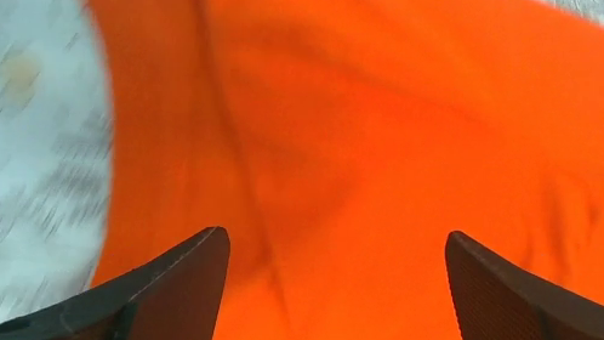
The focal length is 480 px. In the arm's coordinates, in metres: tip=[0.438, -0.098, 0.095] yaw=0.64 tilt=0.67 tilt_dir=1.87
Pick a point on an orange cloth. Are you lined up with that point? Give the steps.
Orange cloth: at (340, 98)
Going straight down, the gripper lands at: (297, 187)
Gap right in the image ≈ 0.019 m
Gap up in the image ≈ 0.038 m
Image right, in the arm's axes = (cos(yaw), sin(yaw)) = (cos(0.64), sin(0.64)) = (0.802, 0.597)
Image up, in the arm's axes = (-sin(yaw), cos(yaw)) = (-0.597, 0.802)
Move = gap right * image right + gap up * image up = 0.019 * (0.802, 0.597) + 0.038 * (-0.597, 0.802) = (-0.007, 0.042) m
Target = tip + move = (0.438, -0.098) + (-0.007, 0.042) = (0.431, -0.056) m
Length of the move = sqrt((-0.007)^2 + 0.042^2) = 0.043 m
Lined up (within 0.02 m)? 0.043 >= 0.02, so no
